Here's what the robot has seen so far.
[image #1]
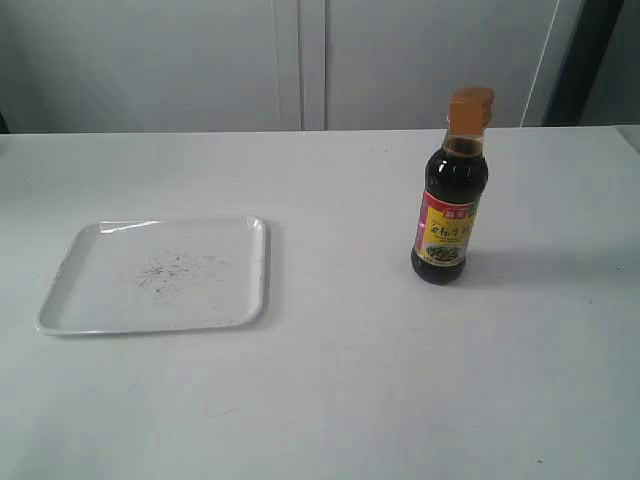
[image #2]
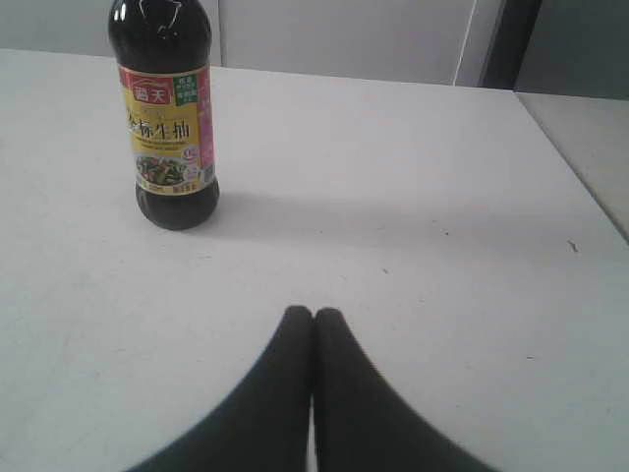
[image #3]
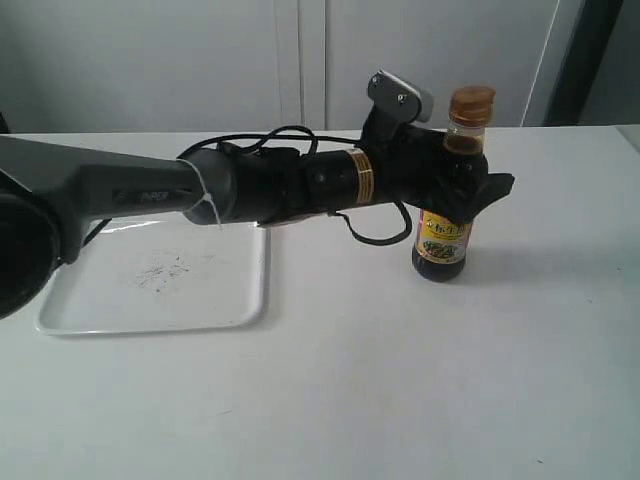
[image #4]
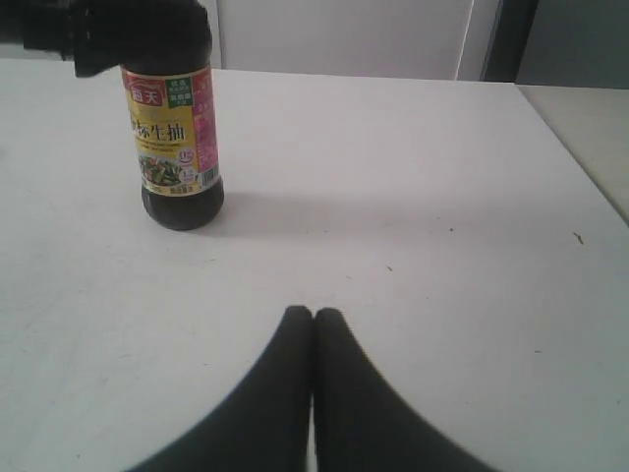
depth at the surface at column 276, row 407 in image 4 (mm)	74
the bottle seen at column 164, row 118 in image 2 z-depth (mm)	333
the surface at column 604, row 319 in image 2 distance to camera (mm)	342
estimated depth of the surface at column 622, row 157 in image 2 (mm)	541
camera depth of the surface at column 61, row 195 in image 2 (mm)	432
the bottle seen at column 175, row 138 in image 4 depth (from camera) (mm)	343
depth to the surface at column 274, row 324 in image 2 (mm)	324
